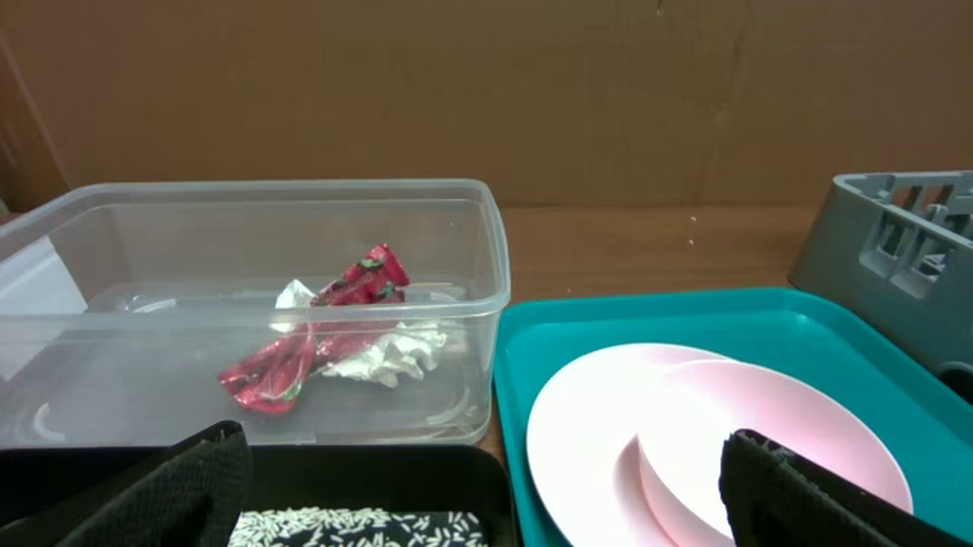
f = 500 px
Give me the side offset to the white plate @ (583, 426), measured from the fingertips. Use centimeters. Right: 5.7 cm.
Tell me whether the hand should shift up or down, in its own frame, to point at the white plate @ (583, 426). Down.
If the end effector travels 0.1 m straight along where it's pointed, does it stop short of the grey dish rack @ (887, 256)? Yes.
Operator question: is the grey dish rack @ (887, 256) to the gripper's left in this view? No.
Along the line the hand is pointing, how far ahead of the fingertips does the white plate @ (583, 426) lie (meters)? 0.155 m.
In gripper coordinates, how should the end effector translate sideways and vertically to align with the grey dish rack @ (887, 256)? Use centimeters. Right: 31.4 cm, down: 8.4 cm.
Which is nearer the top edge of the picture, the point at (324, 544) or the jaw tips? The jaw tips.
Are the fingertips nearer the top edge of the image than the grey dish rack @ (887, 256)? No.
